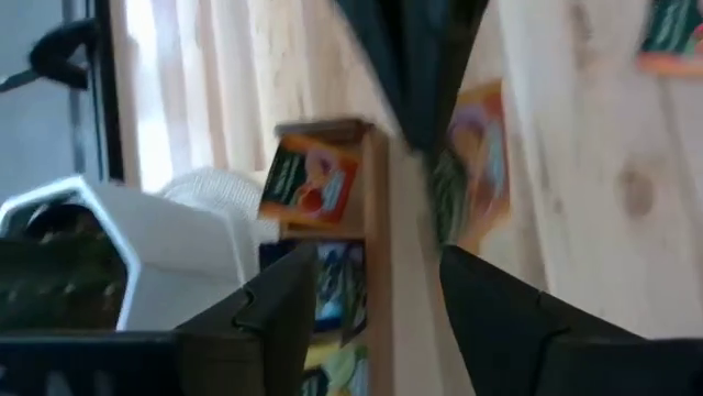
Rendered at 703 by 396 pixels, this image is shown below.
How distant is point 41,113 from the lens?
0.45 m

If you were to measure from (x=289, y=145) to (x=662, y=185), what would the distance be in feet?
0.85

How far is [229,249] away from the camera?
0.31m

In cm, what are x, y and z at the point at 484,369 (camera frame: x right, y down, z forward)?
(2.9, 3.8, 7.9)

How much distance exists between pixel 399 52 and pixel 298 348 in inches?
3.46

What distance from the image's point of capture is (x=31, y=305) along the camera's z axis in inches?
7.58

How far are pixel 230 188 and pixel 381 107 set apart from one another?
16.4cm

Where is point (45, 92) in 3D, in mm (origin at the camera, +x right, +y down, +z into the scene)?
(-392, -137, 447)

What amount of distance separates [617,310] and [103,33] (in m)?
0.56

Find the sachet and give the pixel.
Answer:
(473, 165)

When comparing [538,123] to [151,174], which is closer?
[538,123]

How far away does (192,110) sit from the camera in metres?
0.37

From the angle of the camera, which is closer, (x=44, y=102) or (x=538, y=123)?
(x=538, y=123)

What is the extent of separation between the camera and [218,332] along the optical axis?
5.6 centimetres

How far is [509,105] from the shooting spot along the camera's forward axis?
271 mm

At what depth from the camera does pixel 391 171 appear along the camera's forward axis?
0.30 metres

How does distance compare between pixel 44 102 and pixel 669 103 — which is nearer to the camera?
pixel 669 103

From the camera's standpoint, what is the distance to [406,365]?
0.29m
